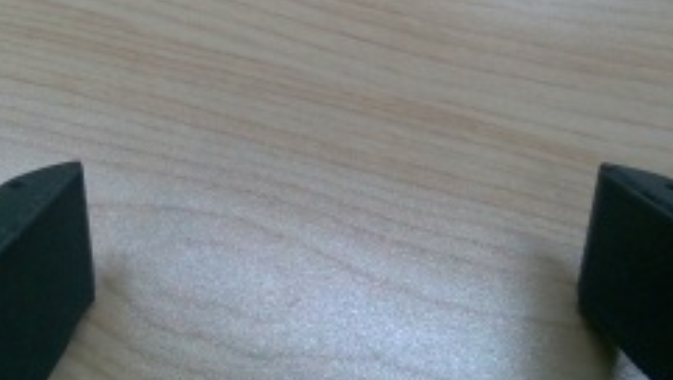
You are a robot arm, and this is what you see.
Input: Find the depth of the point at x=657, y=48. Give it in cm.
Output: Roughly 13.4 cm.
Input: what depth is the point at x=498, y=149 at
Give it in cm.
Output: Close to 11.9 cm.
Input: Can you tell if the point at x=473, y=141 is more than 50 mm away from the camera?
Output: yes
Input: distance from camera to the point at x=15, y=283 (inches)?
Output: Depth: 2.6 in.
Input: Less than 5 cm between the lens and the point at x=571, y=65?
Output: no
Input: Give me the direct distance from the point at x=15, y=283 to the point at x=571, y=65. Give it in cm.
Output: About 11.3 cm apart.
